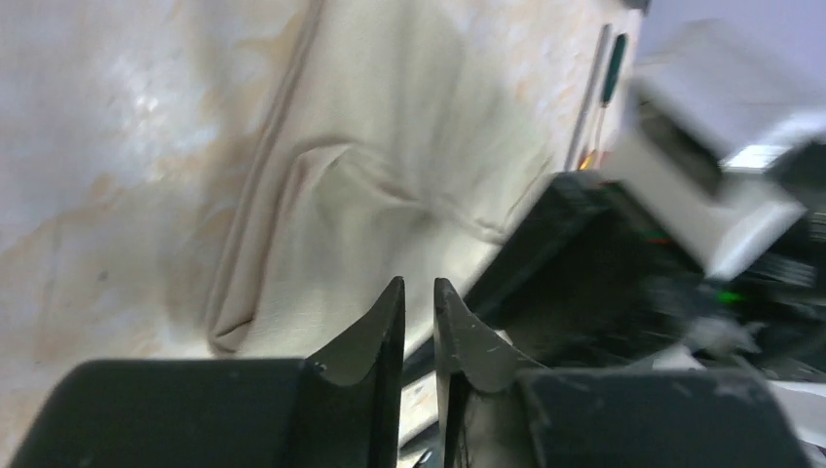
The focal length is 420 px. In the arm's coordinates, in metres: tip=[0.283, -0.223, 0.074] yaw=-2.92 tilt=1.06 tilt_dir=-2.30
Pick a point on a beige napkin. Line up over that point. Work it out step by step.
Beige napkin: at (402, 160)
Going straight down, the gripper lands at: (315, 255)
Gap right in the image ~ 0.060 m
Gap up in the image ~ 0.033 m
Image right, in the arm's axes = (cos(yaw), sin(yaw)) = (cos(-2.92), sin(-2.92)) = (-0.976, -0.220)
Image up, in the arm's axes = (-sin(yaw), cos(yaw)) = (0.220, -0.976)
Move = gap right * image right + gap up * image up = 0.060 * (-0.976, -0.220) + 0.033 * (0.220, -0.976) = (-0.051, -0.045) m
Target = tip + move = (0.283, -0.223) + (-0.051, -0.045) = (0.232, -0.268) m
Length of the move = sqrt((-0.051)**2 + (-0.045)**2) = 0.068 m
Lined up already (within 0.02 m)? 0.068 >= 0.02, so no
